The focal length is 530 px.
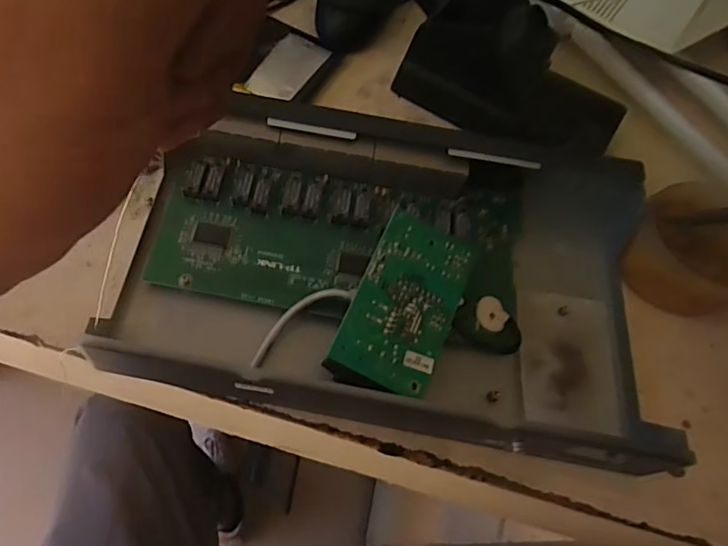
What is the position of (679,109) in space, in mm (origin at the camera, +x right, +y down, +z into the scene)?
(224, -120, 421)

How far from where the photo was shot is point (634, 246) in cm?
34.4

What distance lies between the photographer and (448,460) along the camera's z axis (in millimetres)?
290

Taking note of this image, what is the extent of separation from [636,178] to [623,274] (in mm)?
58

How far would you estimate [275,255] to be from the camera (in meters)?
0.31

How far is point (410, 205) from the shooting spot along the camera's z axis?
337 mm

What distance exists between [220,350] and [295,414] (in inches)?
2.10

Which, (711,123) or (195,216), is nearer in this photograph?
(195,216)

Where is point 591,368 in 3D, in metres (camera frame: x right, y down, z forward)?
(0.125, 0.053, 0.326)

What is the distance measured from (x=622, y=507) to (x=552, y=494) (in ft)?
0.12

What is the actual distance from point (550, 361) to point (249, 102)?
0.25 meters

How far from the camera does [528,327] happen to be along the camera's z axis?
0.33 meters

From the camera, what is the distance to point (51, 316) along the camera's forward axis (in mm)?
280

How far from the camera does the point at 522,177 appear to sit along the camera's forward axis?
36.0 cm

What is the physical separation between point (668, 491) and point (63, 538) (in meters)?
0.48

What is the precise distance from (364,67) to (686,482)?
32.7cm

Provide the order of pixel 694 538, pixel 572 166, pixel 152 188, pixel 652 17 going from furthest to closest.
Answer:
pixel 652 17
pixel 572 166
pixel 152 188
pixel 694 538

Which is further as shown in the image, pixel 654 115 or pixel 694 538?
pixel 654 115

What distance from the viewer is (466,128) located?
39.4 cm

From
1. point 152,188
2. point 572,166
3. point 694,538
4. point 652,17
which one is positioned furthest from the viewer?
point 652,17

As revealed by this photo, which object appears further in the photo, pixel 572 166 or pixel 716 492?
pixel 572 166

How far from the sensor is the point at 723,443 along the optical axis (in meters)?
0.32

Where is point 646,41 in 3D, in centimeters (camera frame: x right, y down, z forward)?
(19.0, -16.0, 39.3)
